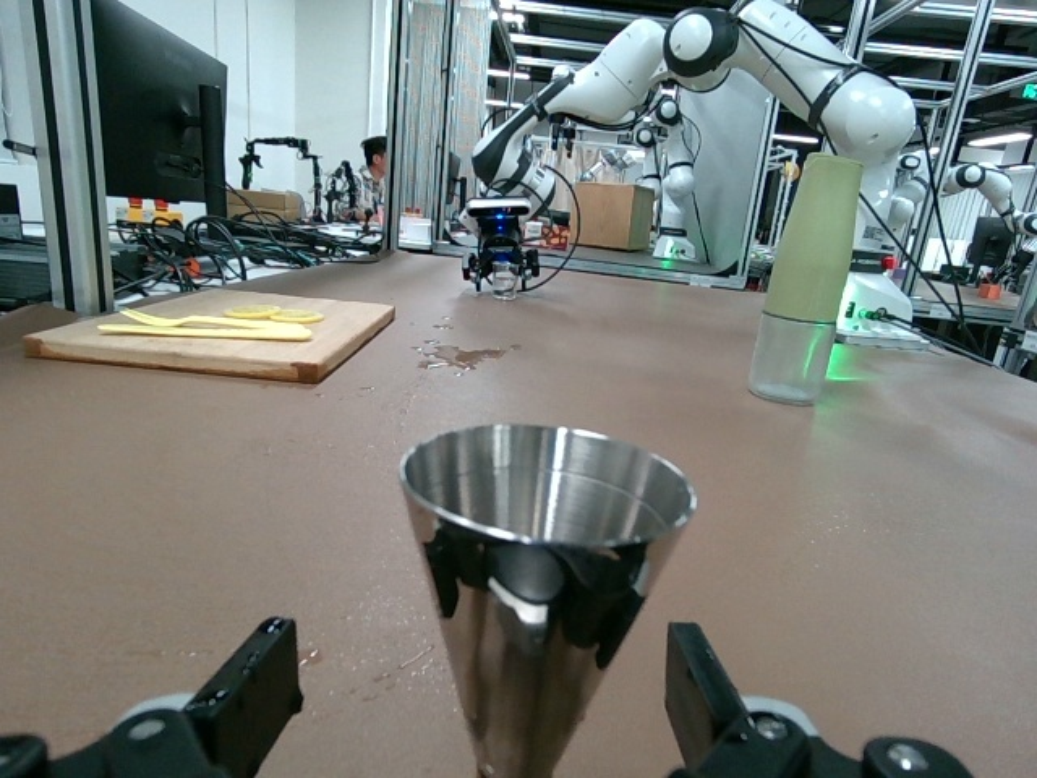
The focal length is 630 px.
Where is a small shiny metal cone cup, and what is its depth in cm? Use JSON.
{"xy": [545, 525], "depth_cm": 11.9}
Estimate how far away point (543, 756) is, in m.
0.11
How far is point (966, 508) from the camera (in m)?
0.41
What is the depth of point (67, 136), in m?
0.58
